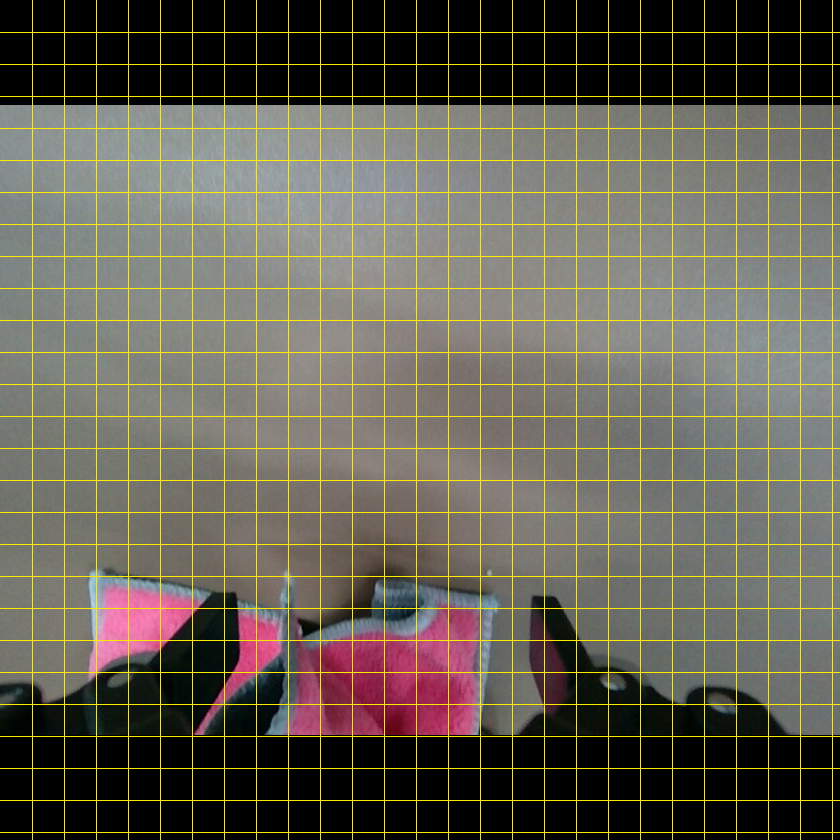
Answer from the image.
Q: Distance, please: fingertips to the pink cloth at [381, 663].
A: 4.3cm.
